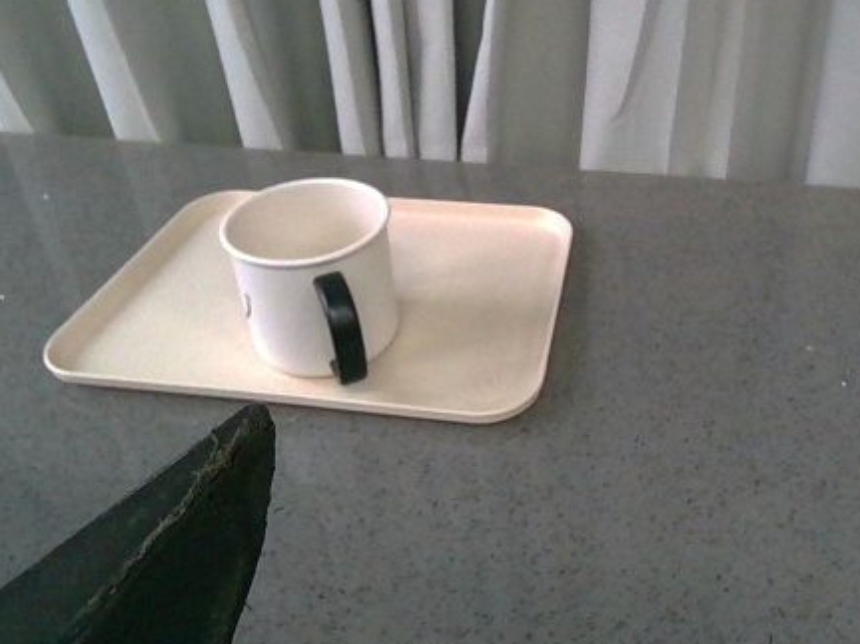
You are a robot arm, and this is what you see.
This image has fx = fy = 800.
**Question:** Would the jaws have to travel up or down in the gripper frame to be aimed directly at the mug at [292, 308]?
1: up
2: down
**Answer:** 2: down

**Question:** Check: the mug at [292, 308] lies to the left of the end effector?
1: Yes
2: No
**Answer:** 1: Yes

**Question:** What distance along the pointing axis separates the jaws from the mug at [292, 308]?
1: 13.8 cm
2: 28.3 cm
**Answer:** 2: 28.3 cm

